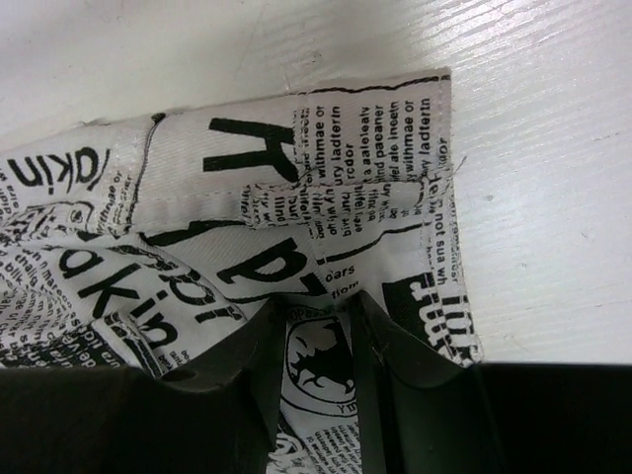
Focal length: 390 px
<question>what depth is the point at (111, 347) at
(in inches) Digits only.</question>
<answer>6.0</answer>
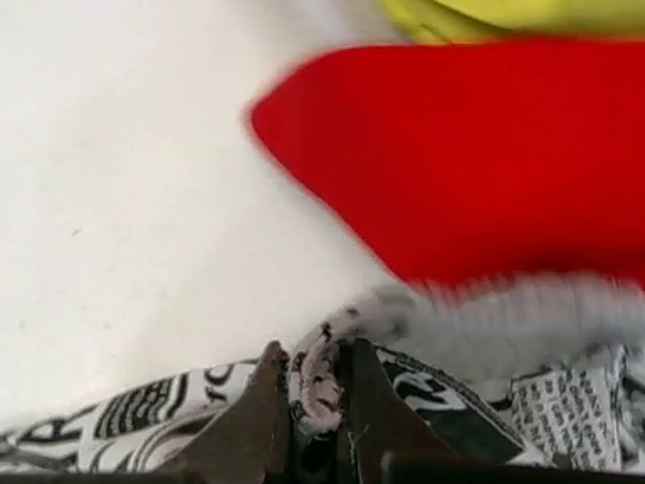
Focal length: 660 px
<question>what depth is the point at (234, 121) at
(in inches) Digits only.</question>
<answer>15.3</answer>
